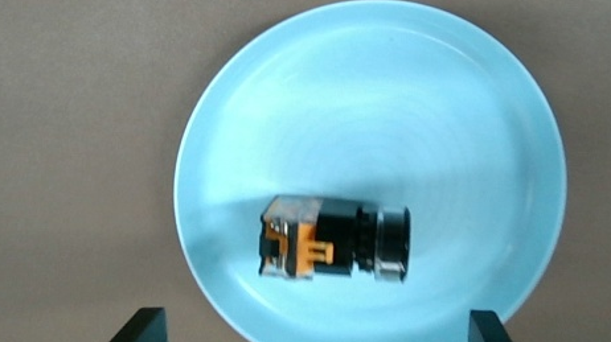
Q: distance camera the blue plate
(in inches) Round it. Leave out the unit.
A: 10
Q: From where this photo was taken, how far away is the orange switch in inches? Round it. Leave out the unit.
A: 9
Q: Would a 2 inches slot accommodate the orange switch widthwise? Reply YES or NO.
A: YES
